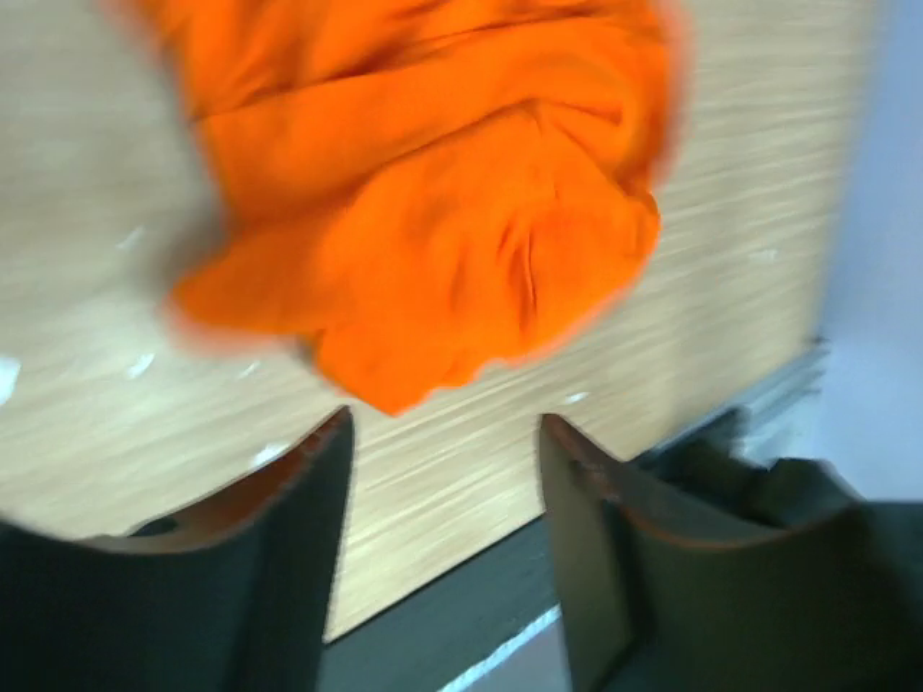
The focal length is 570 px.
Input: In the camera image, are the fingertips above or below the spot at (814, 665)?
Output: The fingertips appear above the spot at (814, 665) in the camera image.
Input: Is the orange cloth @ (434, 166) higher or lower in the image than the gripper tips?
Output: The orange cloth @ (434, 166) is higher in the image.
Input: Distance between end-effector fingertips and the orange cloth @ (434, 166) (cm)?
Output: 13.2 cm, roughly.
